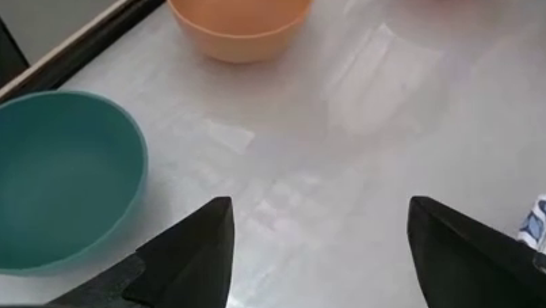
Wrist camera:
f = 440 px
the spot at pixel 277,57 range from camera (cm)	49.7
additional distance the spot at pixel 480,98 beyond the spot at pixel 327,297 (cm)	12.1
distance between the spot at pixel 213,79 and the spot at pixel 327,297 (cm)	25.2
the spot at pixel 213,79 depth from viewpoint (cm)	47.4
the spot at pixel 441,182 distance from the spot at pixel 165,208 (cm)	26.0
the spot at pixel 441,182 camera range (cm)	42.3
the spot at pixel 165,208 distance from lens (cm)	39.4
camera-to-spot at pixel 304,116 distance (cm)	45.7
